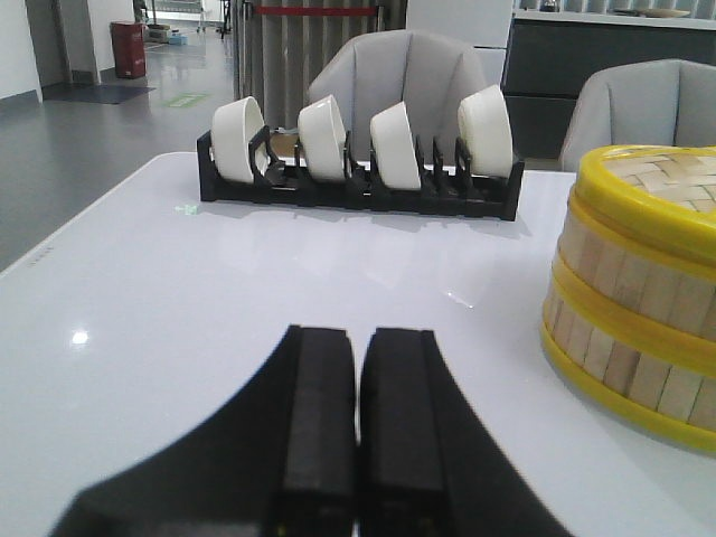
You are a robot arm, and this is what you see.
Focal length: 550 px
which one is more distant the point at [275, 335] or the point at [349, 253]
Answer: point at [349, 253]
which one is more distant the point at [312, 440] or the point at [503, 359]
Answer: point at [503, 359]
which one is more distant the point at [359, 95] or the point at [404, 187]
Answer: point at [359, 95]
